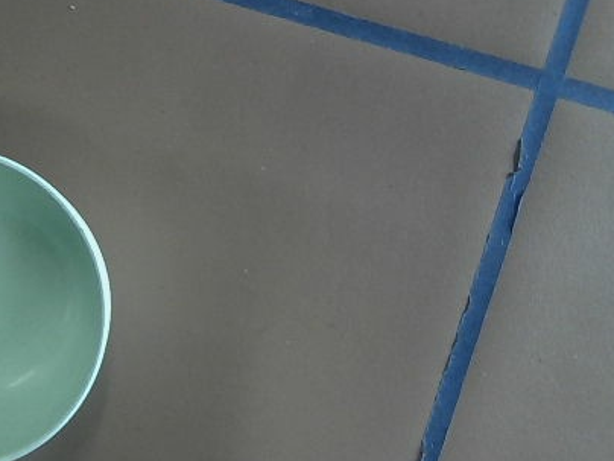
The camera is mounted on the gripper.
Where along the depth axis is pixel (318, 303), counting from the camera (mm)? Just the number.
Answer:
336
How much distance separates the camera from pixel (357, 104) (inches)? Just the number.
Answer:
13.1
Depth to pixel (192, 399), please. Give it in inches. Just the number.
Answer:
13.2
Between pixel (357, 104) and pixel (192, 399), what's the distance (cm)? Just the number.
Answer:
16.1
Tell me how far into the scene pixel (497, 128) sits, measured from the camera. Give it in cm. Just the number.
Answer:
33.5
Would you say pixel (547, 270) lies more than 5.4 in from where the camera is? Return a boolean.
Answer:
true
